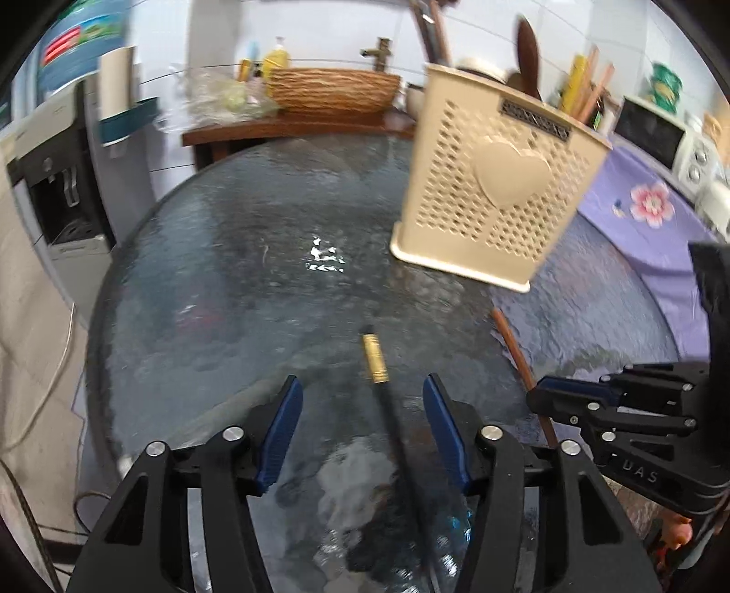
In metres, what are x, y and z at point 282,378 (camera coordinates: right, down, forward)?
(-0.047, 0.041, 0.151)

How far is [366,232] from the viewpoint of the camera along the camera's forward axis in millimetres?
258

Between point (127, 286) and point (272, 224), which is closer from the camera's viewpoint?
point (127, 286)

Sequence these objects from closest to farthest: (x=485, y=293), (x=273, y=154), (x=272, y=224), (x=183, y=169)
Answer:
(x=485, y=293) < (x=272, y=224) < (x=273, y=154) < (x=183, y=169)

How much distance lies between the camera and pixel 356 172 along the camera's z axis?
362mm

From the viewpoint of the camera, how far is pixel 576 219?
0.42 m

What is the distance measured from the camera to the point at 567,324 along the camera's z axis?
212mm

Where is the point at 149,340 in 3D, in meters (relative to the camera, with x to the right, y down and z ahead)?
(-0.148, 0.023, 0.150)

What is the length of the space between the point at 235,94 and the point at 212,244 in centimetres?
63.5

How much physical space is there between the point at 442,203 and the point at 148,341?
0.756ft

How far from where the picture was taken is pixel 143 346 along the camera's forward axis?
0.479 ft

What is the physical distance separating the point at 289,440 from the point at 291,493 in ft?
0.14

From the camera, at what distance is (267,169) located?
34.6 cm

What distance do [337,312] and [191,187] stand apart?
287mm

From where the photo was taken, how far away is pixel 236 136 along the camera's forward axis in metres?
0.55

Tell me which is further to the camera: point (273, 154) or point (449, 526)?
point (273, 154)

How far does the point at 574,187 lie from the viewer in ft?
0.48

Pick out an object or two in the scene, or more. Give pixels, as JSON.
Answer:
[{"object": "gold band", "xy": [375, 361]}]
